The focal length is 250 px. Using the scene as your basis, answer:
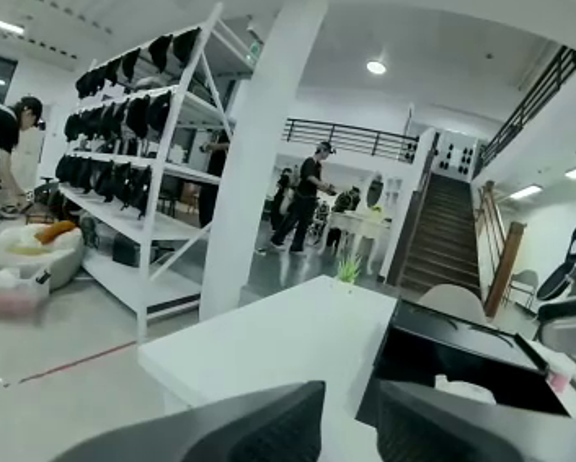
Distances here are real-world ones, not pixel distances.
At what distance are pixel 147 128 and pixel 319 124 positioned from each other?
23.450 feet

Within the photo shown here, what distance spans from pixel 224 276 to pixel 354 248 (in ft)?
6.670

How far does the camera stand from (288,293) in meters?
0.562

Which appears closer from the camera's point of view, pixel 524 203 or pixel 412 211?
pixel 412 211

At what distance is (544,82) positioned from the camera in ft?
7.162

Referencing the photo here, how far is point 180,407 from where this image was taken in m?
0.268

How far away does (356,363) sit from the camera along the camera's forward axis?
0.313 metres

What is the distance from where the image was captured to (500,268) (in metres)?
2.287

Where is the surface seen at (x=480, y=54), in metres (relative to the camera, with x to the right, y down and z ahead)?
(4.302, -4.555, 4.210)

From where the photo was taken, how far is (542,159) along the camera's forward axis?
8.305 feet

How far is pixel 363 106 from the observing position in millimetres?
7144

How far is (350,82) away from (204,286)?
774.2cm

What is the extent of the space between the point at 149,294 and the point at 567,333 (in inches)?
79.70

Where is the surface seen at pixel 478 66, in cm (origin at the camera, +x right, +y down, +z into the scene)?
(450.0, -446.4, 452.1)

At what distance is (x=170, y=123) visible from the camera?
1330mm

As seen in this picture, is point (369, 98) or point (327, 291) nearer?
point (327, 291)

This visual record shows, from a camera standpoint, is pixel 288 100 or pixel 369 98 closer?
pixel 288 100

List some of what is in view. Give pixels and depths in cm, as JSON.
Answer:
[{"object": "box", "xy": [462, 342], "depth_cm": 26.4}]
